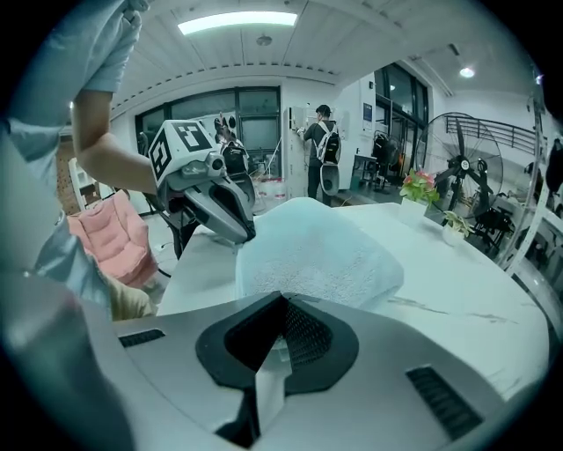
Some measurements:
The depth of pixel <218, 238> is 244 mm.
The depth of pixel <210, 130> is 2310 mm.
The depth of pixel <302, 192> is 2660 mm.
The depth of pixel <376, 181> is 3106 mm.
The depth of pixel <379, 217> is 324 mm.
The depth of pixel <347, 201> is 2279 mm.
